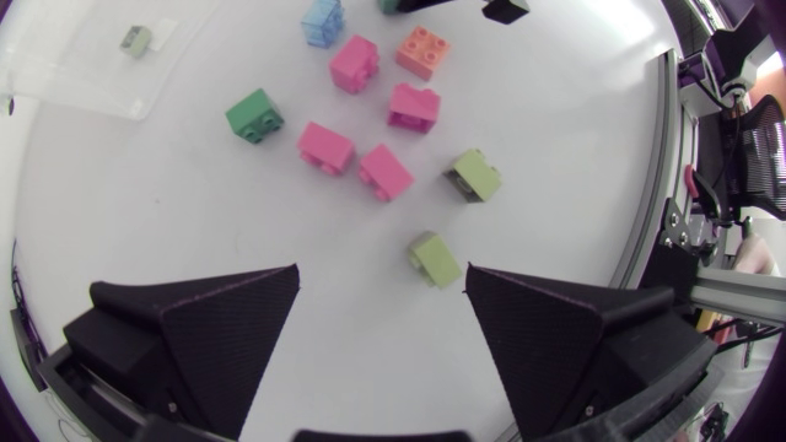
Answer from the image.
Query: As the camera sees it, on which side, left or right, is the green brick @ (254, 118) free to be touched without a sideways swipe also catching the lime-green plastic brick @ (432, 259)? Return JSON.
Result: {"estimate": "left"}
Query: Should a centred tool travel towards or away from the right side of the frame to grab the green brick @ (254, 118)? Return JSON.
Result: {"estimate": "away from"}
